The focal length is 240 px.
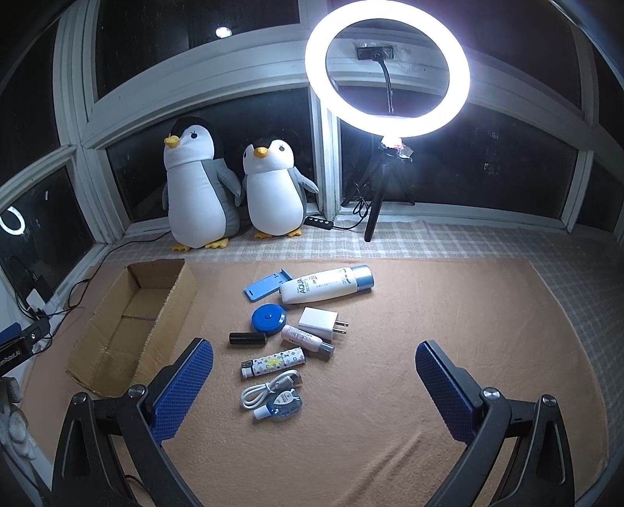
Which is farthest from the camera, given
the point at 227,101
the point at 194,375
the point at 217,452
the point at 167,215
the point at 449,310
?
the point at 167,215

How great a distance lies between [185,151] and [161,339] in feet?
1.166

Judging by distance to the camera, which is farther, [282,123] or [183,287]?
[282,123]

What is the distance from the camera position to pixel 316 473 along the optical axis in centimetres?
18.2

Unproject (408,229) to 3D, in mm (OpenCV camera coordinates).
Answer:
(219, -97, 515)

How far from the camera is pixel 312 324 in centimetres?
30.8

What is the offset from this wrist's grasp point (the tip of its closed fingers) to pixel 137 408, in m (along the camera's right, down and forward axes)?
(-0.059, 0.008, -0.076)

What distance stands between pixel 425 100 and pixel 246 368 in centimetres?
60.1

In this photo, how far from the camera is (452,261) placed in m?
0.414

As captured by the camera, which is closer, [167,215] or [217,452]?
[217,452]

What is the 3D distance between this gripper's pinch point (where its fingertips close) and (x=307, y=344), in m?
0.173

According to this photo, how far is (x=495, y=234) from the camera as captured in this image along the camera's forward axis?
1.589 feet

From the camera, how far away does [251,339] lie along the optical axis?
306 millimetres

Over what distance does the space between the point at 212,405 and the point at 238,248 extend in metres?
0.335

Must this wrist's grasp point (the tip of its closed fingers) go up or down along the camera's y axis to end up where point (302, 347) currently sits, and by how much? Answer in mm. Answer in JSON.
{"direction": "down", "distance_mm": 62}

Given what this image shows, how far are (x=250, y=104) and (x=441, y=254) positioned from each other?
0.523m

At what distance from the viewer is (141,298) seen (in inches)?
15.12

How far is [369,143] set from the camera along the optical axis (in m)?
0.445

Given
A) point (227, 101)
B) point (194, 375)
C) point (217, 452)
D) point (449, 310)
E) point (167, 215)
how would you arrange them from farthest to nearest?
1. point (167, 215)
2. point (227, 101)
3. point (449, 310)
4. point (217, 452)
5. point (194, 375)

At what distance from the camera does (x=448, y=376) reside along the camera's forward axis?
0.074 m

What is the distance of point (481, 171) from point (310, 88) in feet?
1.550

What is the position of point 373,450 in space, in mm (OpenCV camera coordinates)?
(64, 189, 196)

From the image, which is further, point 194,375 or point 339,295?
point 339,295

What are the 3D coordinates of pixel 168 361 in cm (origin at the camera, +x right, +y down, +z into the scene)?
(-21.0, 13.1, 28.6)

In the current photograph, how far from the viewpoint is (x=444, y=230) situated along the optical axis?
0.504 metres

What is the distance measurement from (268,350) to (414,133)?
16.53 inches

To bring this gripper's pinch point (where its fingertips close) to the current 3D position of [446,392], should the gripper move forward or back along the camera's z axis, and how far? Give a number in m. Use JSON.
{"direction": "back", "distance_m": 0.056}
